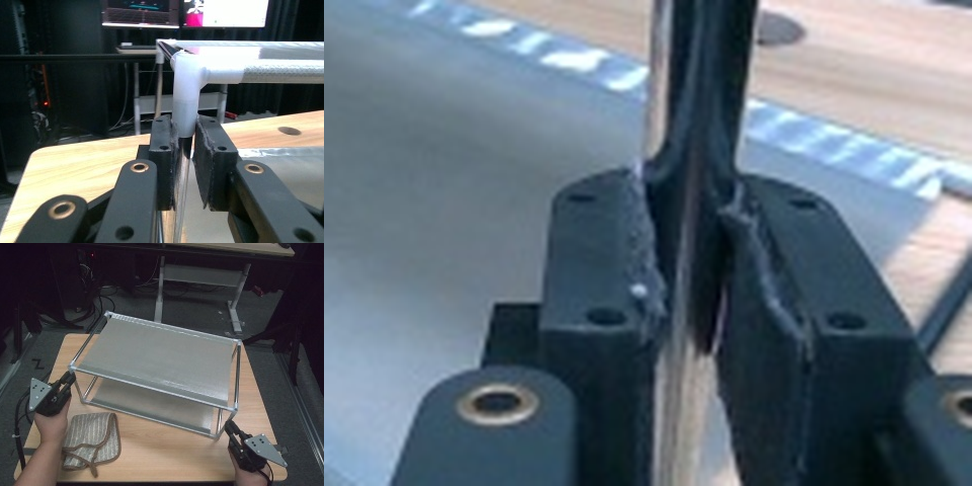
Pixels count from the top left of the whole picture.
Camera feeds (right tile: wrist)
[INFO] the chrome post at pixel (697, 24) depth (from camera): 3.5 inches
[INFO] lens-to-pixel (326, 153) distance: 14.0 inches
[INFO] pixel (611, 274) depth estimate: 3.3 inches
